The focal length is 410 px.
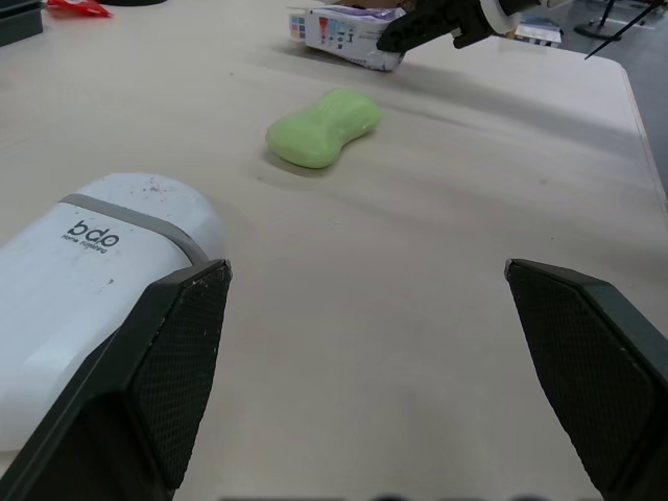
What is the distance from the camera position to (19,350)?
11.0 cm

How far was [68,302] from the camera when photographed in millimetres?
121

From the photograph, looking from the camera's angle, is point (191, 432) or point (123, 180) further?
point (123, 180)

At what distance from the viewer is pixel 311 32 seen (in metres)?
0.40

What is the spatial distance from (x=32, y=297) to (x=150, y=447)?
8.8 centimetres

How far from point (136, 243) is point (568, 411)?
134 mm

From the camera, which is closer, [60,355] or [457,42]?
[60,355]

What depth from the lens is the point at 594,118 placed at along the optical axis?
0.38 metres

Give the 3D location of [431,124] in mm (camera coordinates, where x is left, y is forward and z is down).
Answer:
(-77, 336, -102)

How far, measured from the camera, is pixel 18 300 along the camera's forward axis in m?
0.12

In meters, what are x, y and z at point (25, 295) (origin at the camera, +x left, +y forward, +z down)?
(0.094, 0.121, 0.014)

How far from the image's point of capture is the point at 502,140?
0.33 meters

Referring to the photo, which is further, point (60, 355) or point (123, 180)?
point (123, 180)

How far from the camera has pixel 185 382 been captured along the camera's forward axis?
0.07 m

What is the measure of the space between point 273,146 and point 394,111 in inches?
5.26

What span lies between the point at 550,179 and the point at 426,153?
9.1cm

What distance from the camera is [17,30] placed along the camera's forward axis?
36.6 cm

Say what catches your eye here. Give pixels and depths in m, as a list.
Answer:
- soap case (84,282): 0.127 m
- pack (344,24): 0.380 m
- soap bar (320,126): 0.257 m
